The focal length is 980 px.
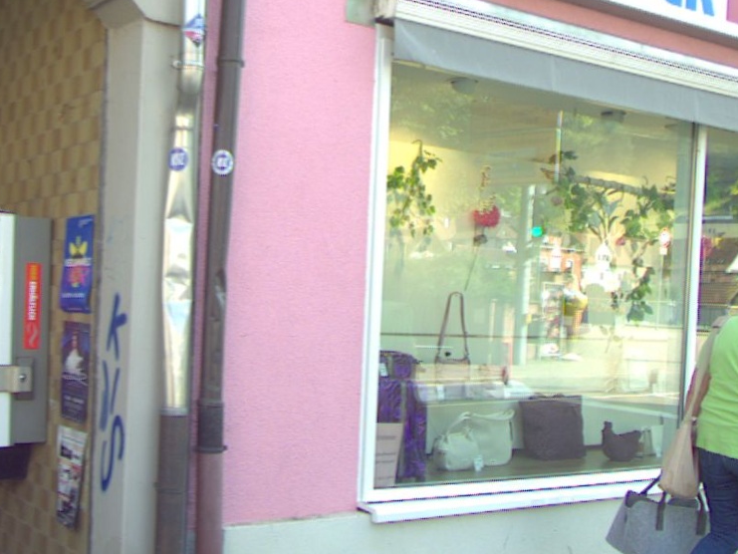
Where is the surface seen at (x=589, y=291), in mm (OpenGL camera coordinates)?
(1478, -99, -7183)

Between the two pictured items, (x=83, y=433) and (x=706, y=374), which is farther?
(x=706, y=374)

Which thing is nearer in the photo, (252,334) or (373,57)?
(252,334)

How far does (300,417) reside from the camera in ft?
14.4

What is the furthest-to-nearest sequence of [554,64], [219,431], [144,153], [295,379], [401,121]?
[401,121] > [554,64] > [295,379] > [219,431] > [144,153]

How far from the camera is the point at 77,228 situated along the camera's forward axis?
13.6 ft

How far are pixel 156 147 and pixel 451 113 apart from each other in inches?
119

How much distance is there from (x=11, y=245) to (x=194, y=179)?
99 centimetres

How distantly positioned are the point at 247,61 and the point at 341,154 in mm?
634

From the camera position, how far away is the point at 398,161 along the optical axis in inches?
240

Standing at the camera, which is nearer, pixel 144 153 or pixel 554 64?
pixel 144 153

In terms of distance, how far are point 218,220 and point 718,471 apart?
2314mm

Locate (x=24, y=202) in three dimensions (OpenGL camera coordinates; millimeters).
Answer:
(-1641, 348, -4504)

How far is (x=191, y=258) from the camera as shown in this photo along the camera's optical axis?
4.03 meters

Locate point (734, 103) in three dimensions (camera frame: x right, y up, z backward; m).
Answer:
(2.10, 0.98, -6.33)

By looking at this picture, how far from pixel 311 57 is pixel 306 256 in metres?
0.86

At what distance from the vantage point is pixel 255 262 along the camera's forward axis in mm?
4222

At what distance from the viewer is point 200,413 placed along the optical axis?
395 cm

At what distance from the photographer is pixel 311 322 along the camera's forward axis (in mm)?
4448

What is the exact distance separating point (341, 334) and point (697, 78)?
2.83m

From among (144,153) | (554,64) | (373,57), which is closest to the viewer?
(144,153)

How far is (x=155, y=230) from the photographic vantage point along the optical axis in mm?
3784

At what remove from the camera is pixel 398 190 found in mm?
5982
